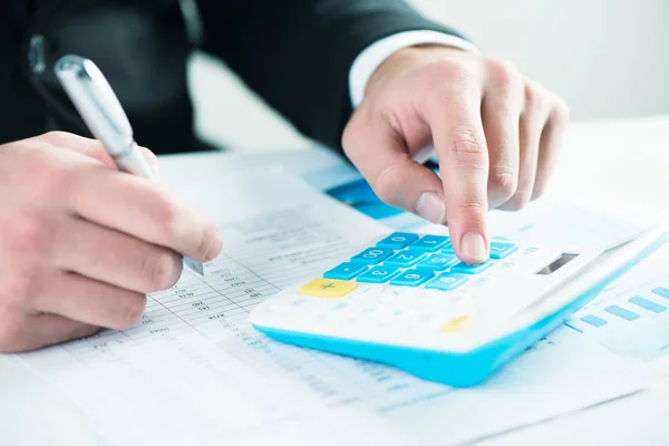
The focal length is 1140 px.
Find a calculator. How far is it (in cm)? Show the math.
Pixel: (445, 301)
Opposite edges: (254, 325), (662, 241)
Apparent size = sqrt((662 - 254)^2 + (325 - 241)^2) = 417 px
True size ≈ 18.0 cm
Depth = focal length * true size / apparent size = 1140 * 18.0 / 417 = 49.2 cm
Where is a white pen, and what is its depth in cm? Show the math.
Pixel: (105, 119)
Opposite edges: (65, 57), (203, 273)
Apparent size = sqrt((203 - 65)^2 + (273 - 57)^2) = 256 px
True size ≈ 10.6 cm
Depth = focal length * true size / apparent size = 1140 * 10.6 / 256 = 47.2 cm
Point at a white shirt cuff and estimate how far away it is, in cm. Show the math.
Pixel: (390, 48)
Opposite edges: (349, 75), (458, 37)
Apparent size = sqrt((458 - 349)^2 + (75 - 37)^2) = 115 px
True size ≈ 7.3 cm
Depth = focal length * true size / apparent size = 1140 * 7.3 / 115 = 72.4 cm
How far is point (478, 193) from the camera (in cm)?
54.5
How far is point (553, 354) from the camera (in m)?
0.493
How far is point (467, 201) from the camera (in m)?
0.542
